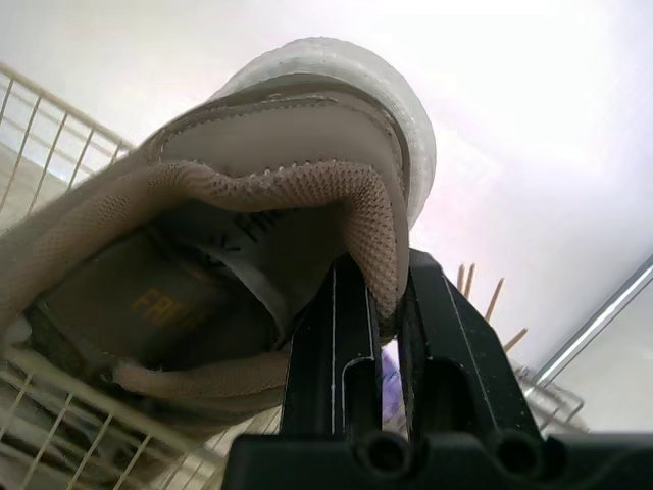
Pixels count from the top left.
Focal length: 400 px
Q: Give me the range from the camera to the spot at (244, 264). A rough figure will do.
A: around 11 centimetres
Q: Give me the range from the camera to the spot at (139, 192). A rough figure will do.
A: around 7 centimetres
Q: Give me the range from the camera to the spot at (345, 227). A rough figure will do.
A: around 7 centimetres
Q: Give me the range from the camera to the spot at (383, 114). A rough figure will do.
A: around 10 centimetres
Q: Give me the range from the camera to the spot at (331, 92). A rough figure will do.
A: around 9 centimetres
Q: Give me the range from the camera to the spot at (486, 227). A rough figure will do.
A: around 66 centimetres
